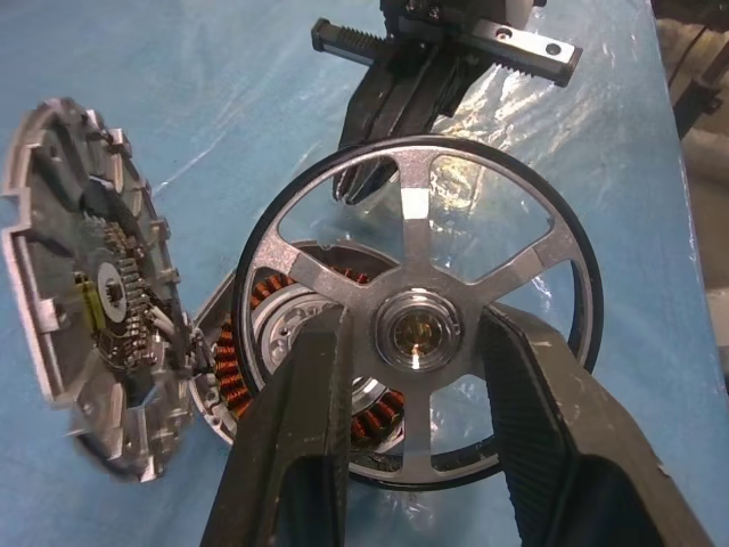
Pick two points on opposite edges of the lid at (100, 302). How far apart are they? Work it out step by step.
Actual size ≈ 8.5 cm
Endpoints: (52, 99), (143, 480)
Size in the image = √((143 − 52)² + (480 − 99)²) = 392 px
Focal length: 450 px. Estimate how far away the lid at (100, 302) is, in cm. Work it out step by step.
Distance from the camera = focal length × actual size / size in the image = 450 × 8.5 / 392 = 9.8 cm
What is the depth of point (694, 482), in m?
0.176
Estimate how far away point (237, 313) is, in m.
0.108
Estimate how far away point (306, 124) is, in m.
0.306
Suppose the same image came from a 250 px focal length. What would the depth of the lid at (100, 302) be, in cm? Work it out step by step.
Distance from the camera = focal length × actual size / size in the image = 250 × 8.5 / 392 = 5.4 cm
